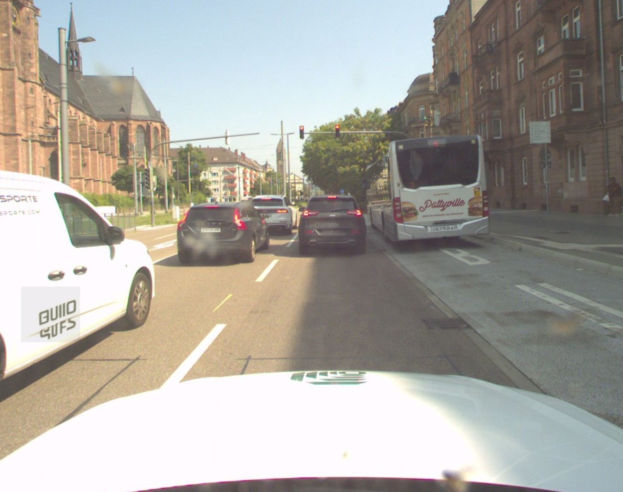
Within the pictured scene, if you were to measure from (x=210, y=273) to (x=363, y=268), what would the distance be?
3.26 metres

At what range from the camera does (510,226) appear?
59.7 ft

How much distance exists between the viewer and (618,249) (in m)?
9.73

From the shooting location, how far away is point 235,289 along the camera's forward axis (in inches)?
314

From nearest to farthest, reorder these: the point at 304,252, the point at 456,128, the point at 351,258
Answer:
the point at 351,258 < the point at 304,252 < the point at 456,128

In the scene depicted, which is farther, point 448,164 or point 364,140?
point 364,140

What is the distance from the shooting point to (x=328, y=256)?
12.4m

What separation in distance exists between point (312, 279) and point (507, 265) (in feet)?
12.9

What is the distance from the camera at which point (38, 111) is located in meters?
71.8

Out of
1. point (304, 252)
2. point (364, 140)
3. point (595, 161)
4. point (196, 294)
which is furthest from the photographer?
point (364, 140)

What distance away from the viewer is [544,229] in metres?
16.6

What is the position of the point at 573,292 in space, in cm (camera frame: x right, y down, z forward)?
(377, 63, 664)

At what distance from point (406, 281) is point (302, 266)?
117 inches

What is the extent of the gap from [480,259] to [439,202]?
2.30m

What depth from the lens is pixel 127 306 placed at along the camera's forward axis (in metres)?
5.50

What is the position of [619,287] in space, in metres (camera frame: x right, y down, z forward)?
(4.51, 0.59, 6.74)

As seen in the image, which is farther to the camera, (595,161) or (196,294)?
(595,161)

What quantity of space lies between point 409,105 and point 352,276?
65077 mm

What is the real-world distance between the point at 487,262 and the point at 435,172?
3174 mm

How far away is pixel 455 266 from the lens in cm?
950

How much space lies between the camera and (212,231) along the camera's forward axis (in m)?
10.8

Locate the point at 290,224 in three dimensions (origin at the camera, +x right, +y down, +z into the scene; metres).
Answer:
(-0.84, -0.89, 18.94)

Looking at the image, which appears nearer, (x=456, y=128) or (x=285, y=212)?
(x=285, y=212)
